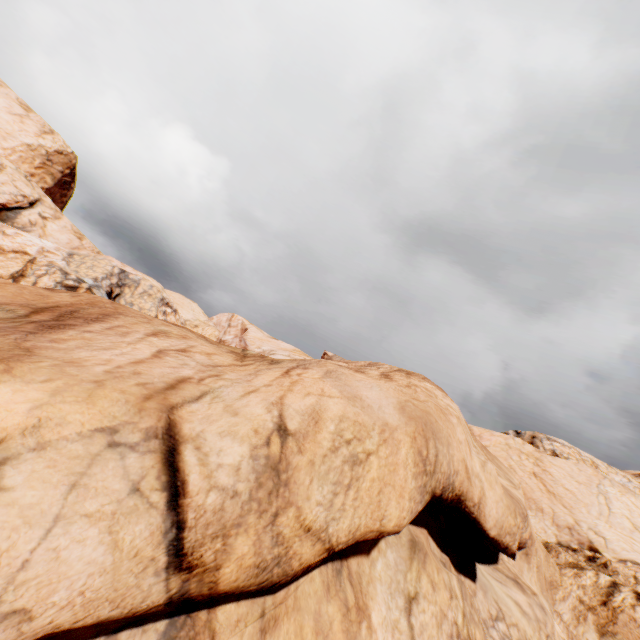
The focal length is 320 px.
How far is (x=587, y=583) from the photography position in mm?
12008

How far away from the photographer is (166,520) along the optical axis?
3.28 m

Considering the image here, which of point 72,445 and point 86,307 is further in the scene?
point 86,307

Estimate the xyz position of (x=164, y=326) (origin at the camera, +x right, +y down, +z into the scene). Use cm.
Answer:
(-344, 14, 708)

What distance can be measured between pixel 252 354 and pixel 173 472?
5902 mm

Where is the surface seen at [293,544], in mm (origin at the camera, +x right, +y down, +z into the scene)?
(-318, 2690, 3834)

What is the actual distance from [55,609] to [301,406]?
3.34 m

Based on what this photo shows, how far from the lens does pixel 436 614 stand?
16.3ft

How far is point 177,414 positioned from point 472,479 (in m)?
5.94

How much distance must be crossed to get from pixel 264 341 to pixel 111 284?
21162 mm

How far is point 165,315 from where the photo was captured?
123 feet

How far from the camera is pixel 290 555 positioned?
12.5 ft

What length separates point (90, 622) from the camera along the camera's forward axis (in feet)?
9.19

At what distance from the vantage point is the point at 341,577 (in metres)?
4.52

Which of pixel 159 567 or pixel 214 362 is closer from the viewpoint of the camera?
pixel 159 567

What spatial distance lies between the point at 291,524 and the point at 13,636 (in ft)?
8.13

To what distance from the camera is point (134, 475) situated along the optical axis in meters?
3.34

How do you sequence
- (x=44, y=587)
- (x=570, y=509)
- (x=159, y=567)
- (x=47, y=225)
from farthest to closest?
(x=47, y=225) > (x=570, y=509) > (x=159, y=567) > (x=44, y=587)

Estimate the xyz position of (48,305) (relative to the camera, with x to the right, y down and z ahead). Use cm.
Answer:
(-498, -27, 587)

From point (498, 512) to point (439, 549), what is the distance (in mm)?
1486

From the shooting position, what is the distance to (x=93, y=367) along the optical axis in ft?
13.3

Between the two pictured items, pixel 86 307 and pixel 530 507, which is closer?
pixel 86 307

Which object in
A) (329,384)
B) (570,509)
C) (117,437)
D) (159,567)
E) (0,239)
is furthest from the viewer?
(0,239)
